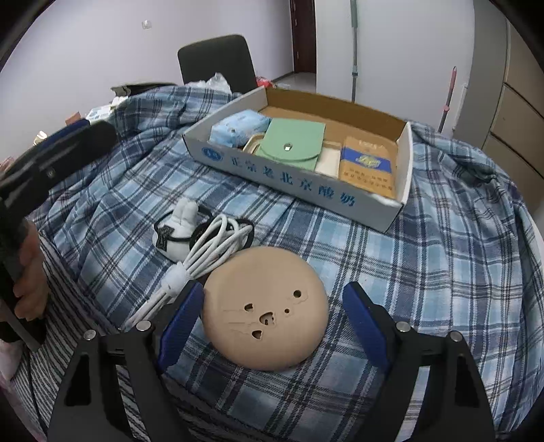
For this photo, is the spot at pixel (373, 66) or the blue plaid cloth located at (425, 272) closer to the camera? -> The blue plaid cloth located at (425, 272)
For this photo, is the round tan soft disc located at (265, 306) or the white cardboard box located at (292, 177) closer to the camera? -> The round tan soft disc
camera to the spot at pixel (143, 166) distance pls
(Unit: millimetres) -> 254 mm
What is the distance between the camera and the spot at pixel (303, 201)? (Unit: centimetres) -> 19.4 cm
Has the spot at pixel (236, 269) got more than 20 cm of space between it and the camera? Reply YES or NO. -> NO
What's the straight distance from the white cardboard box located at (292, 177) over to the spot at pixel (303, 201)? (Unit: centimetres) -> 3.0 cm
